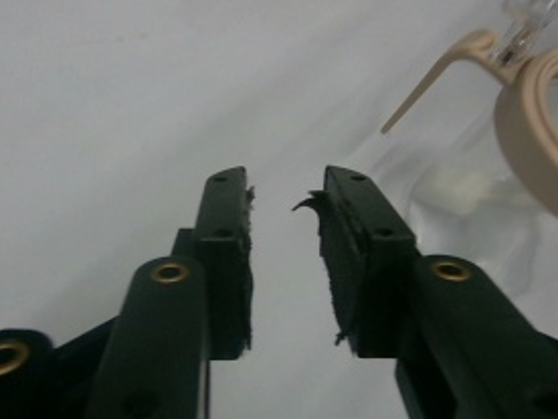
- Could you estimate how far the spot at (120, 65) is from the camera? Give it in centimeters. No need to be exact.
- 24 cm.
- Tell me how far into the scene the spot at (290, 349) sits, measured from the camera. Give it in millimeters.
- 192 mm.
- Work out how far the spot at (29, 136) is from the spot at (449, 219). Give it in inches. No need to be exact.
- 9 in.
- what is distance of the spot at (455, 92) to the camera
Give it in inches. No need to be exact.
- 12 in.
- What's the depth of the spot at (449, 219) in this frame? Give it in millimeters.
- 244 mm.
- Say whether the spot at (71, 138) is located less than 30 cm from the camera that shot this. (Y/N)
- Y.
